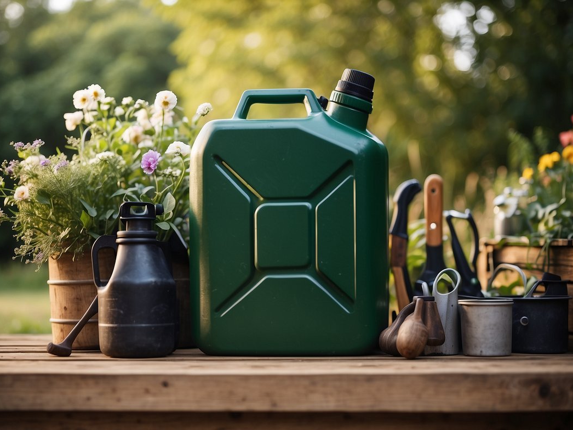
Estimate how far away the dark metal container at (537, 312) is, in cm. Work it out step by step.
Edges: (542, 279), (542, 354)
Real span parallel to the image plane ≈ 16.5 cm
Span in the image = 354 - 279 = 75 px
Focal length ≈ 580 px
Distance = focal length · real span / span in the image = 580 · 16.5 / 75 = 127.6 cm
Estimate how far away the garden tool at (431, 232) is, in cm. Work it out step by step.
Edges: (439, 175), (429, 288)
Real span parallel to the image plane ≈ 30.3 cm
Span in the image = √((439 - 429)² + (288 - 175)²) = 113 px
Distance = focal length · real span / span in the image = 580 · 30.3 / 113 = 155.5 cm
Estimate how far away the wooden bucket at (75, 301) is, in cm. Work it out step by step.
Edges: (82, 252), (79, 350)
Real span parallel to the image plane ≈ 23.0 cm
Span in the image = √((82 - 79)² + (350 - 252)²) = 98 px
Distance = focal length · real span / span in the image = 580 · 23.0 / 98 = 136.1 cm
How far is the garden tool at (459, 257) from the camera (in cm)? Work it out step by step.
Edges: (459, 211), (474, 297)
Real span parallel to the image plane ≈ 22.8 cm
Span in the image = √((474 - 459)² + (297 - 211)²) = 87 px
Distance = focal length · real span / span in the image = 580 · 22.8 / 87 = 152.0 cm
